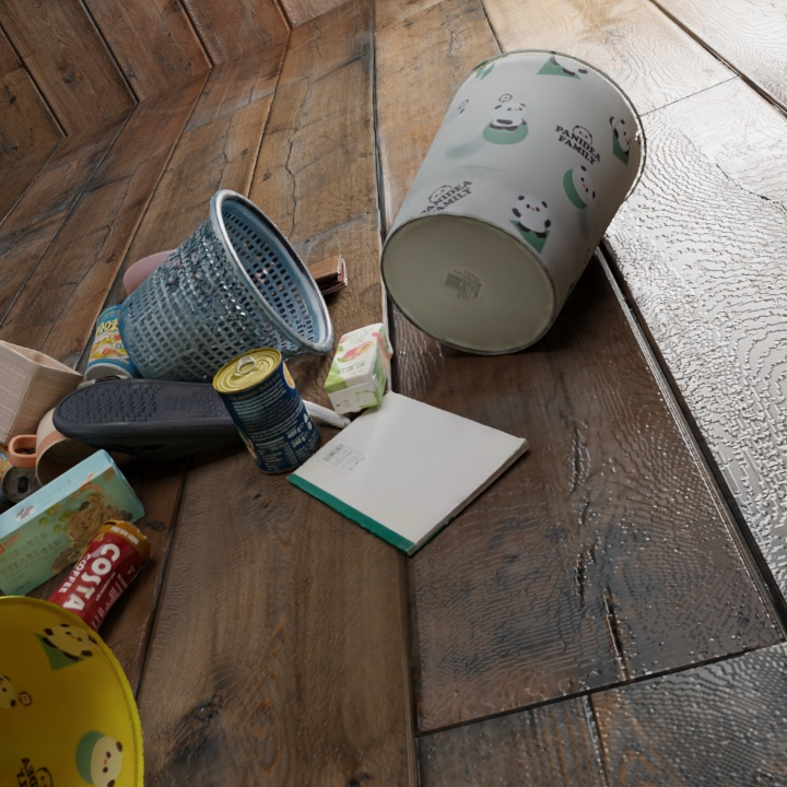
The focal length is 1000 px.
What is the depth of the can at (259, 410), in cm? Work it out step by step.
Endpoints: (239, 356), (299, 466)
Real size ≈ 12.9 cm
Size in pixels = √((299 − 239)² + (466 − 356)²) = 125 px
Distance = focal length × real size / size in pixels = 1000 × 12.9 / 125 = 103.2 cm
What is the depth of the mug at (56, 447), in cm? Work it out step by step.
Endpoints: (7, 453), (96, 450)
Real size ≈ 10.5 cm
Size in pixels = √((96 − 7)² + (453 − 450)²) = 89 px
Distance = focal length × real size / size in pixels = 1000 × 10.5 / 89 = 118.0 cm
